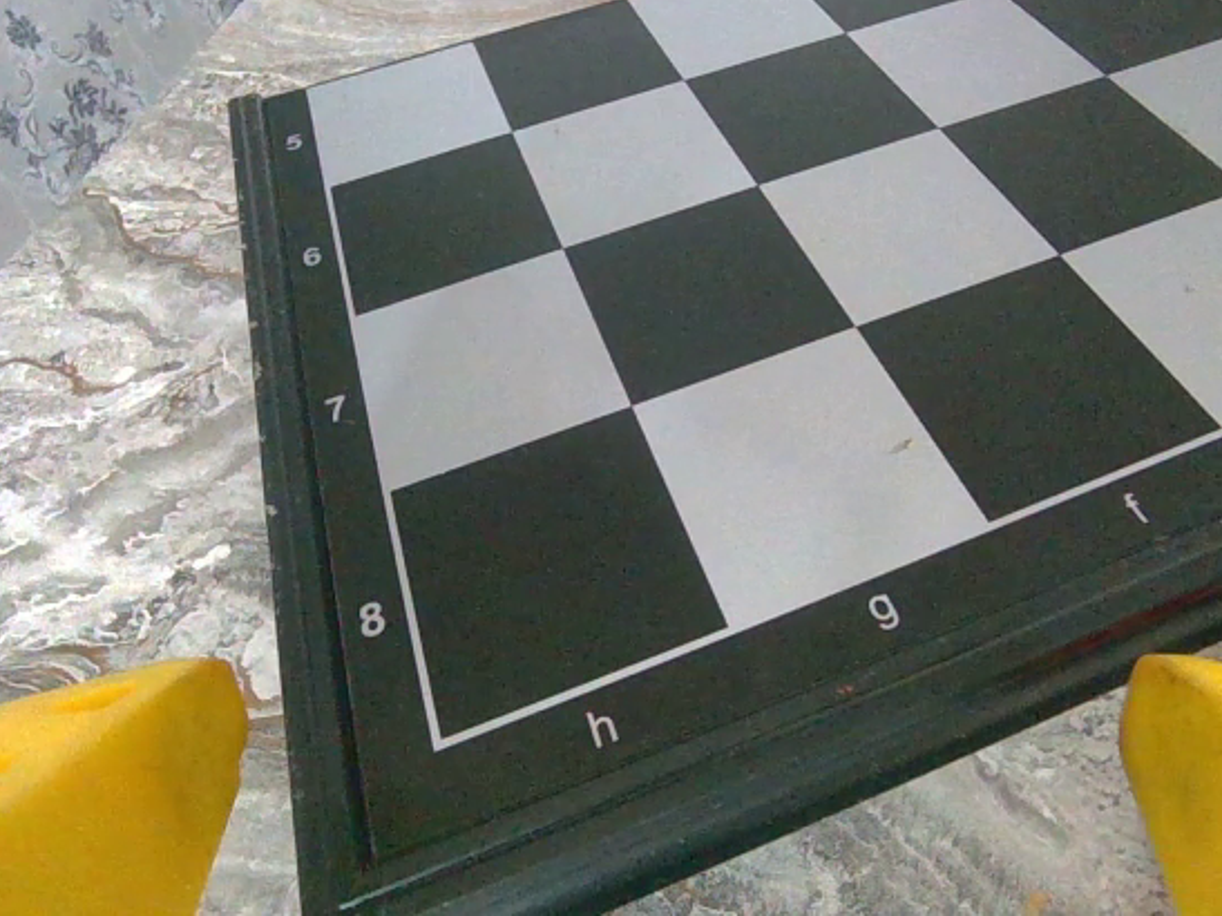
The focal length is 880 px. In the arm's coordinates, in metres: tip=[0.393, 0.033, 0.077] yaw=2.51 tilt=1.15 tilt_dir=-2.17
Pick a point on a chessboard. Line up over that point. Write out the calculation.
Chessboard: at (805, 356)
Where the gripper would land: (689, 772)
Error right in the image ≈ 0.020 m
Error up in the image ≈ 0.063 m
Image right, in the arm's axes = (cos(yaw), sin(yaw)) = (cos(2.51), sin(2.51)) = (-0.807, 0.590)
Image up, in the arm's axes = (-sin(yaw), cos(yaw)) = (-0.590, -0.807)
Move = error right × image right + error up × image up = 0.020 × (-0.807, 0.590) + 0.063 × (-0.590, -0.807) = (-0.053, -0.039) m
New position = tip + move = (0.393, 0.033) + (-0.053, -0.039) = (0.340, -0.006) m
Distance to move = √((-0.053)² + (-0.039)²) = 0.066 m
Lined up before the move (within 0.02 m)? 0.066 ≥ 0.02, so no
